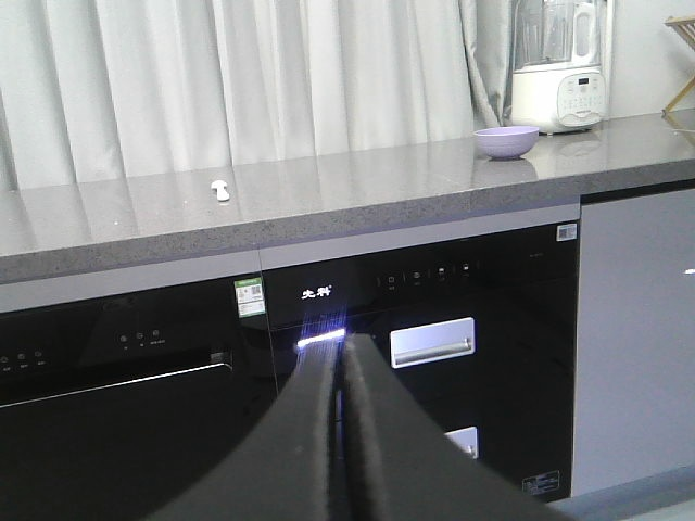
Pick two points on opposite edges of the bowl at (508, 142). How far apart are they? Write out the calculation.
True span ≈ 11.5 cm
Endpoints: (477, 142), (534, 142)
Span in the image = 534 - 477 = 57 px
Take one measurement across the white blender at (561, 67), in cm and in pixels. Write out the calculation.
True span ≈ 23.9 cm
Endpoints: (514, 67), (601, 67)
Span in the image = 601 - 514 = 87 px
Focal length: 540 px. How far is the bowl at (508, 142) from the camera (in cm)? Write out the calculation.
Depth = focal length × true span / span in the image = 540 × 11.5 / 57 = 108.9 cm
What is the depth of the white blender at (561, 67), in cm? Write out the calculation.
Depth = focal length × true span / span in the image = 540 × 23.9 / 87 = 148.3 cm
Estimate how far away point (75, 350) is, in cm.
85.7
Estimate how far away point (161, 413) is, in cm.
90.7
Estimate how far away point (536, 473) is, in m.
1.145
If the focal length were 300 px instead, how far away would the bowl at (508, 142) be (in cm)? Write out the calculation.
Depth = focal length × true span / span in the image = 300 × 11.5 / 57 = 60.5 cm
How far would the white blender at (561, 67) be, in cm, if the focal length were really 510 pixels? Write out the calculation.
Depth = focal length × true span / span in the image = 510 × 23.9 / 87 = 140.1 cm
